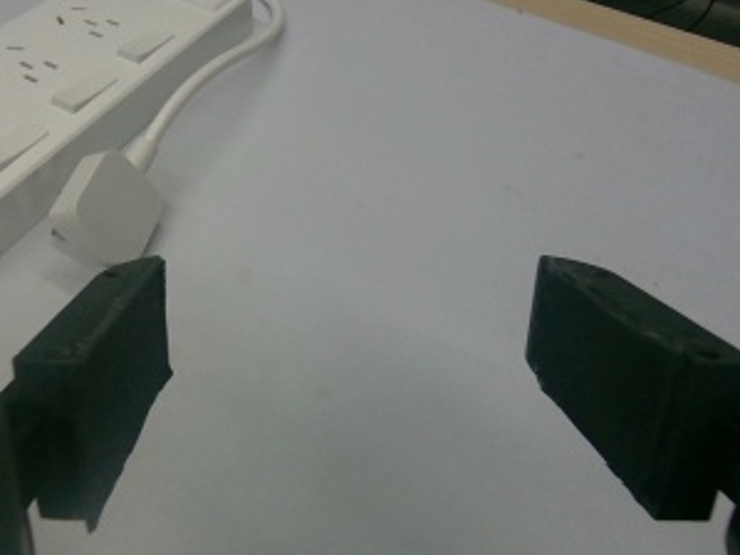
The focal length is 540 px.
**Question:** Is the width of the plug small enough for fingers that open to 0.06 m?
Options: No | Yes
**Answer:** Yes

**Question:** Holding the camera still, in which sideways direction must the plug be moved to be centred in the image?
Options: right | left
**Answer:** right

